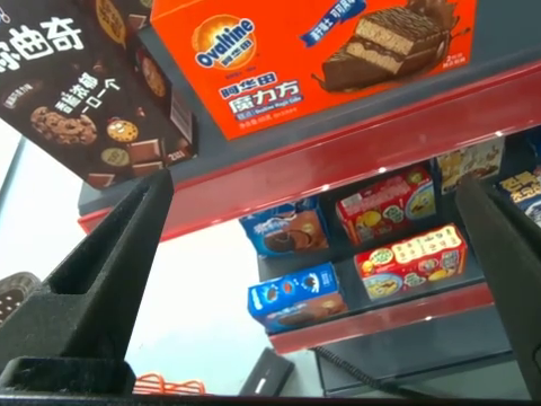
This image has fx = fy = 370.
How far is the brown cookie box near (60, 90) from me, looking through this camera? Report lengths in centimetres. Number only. 20
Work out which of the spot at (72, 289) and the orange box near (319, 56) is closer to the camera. spot at (72, 289)
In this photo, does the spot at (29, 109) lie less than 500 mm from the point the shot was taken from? Yes
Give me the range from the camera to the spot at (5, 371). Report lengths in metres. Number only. 0.06
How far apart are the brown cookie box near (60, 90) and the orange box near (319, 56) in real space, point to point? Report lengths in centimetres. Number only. 14
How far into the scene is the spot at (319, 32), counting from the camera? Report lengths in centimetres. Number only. 19
